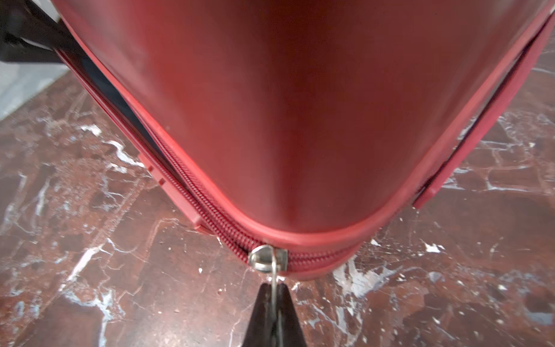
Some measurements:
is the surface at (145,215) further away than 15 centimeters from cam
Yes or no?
Yes.
